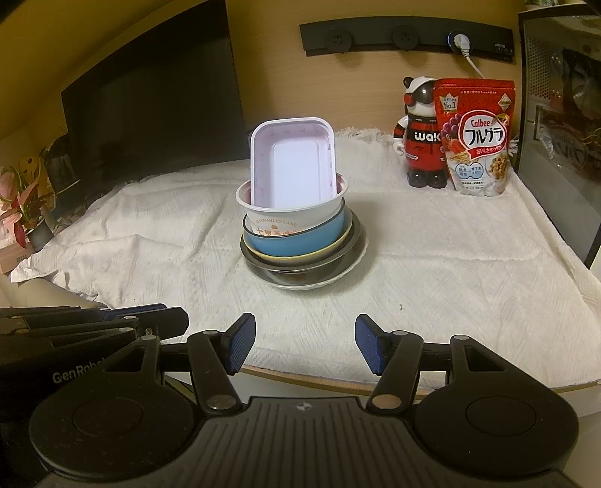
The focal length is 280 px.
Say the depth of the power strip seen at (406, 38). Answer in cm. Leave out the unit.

43

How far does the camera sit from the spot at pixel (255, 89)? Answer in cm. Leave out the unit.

63

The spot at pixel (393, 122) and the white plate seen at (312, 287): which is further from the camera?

spot at pixel (393, 122)

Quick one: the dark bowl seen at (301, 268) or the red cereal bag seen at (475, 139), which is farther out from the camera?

red cereal bag

